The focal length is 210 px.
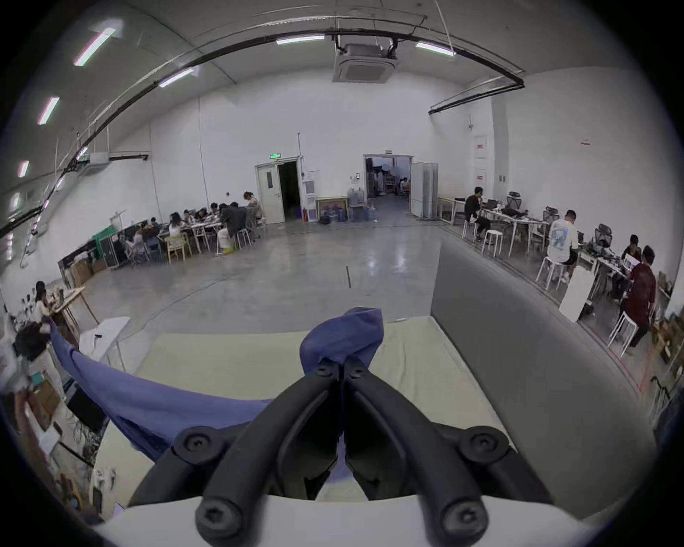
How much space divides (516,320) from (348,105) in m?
7.31

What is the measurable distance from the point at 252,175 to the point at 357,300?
5950 mm

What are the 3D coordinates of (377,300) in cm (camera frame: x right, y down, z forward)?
(41.5, 31.0, 236.9)

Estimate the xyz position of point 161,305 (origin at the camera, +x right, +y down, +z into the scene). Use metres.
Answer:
(-2.850, 0.493, 2.387)

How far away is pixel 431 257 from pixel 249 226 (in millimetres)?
4160

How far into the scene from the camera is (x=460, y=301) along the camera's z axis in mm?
900

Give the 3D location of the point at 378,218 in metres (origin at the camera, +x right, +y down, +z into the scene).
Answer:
(1.166, -1.777, 6.417)

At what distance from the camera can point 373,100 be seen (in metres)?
5.16

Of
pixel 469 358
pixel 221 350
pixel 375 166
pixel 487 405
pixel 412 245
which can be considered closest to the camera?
pixel 487 405

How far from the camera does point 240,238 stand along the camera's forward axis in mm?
4621

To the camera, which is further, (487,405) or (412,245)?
(412,245)

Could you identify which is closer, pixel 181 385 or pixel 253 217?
pixel 181 385

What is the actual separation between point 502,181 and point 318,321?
761.6cm

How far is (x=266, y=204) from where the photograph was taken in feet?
21.21

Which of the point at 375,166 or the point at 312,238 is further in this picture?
the point at 375,166

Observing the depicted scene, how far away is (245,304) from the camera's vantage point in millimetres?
2392

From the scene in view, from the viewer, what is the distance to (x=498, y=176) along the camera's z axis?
5203 millimetres

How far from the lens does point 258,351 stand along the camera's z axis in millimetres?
1048

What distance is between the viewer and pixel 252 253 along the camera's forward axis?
4198 millimetres

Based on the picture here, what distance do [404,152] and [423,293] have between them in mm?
5788

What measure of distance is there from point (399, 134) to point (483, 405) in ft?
24.55

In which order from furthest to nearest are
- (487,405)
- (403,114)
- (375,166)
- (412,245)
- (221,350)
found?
1. (375,166)
2. (403,114)
3. (412,245)
4. (221,350)
5. (487,405)

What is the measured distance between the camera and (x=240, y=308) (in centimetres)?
230.3
